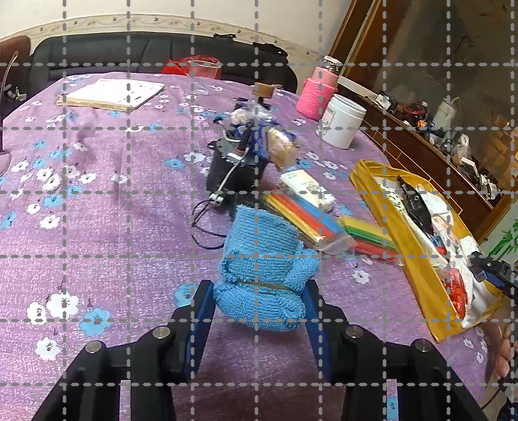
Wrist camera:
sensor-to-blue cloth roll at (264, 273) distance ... 10.4 cm
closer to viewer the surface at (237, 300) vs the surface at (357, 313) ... The surface at (237, 300)
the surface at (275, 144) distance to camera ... 19.8 cm
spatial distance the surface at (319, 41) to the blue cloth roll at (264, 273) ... 209.9 cm
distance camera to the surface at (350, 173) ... 42.1 cm
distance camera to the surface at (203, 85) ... 55.7 cm
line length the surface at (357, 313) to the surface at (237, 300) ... 14.4 cm
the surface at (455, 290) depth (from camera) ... 20.9 cm
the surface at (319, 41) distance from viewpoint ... 156.3 cm
